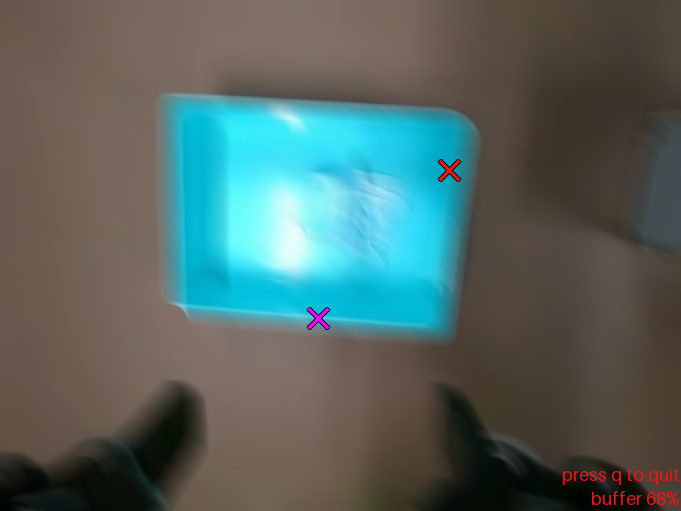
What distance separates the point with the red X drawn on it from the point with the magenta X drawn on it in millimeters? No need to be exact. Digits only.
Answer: 233
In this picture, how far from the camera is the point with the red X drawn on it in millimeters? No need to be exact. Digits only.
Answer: 487
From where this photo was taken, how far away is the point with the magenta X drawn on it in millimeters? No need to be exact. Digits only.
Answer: 487
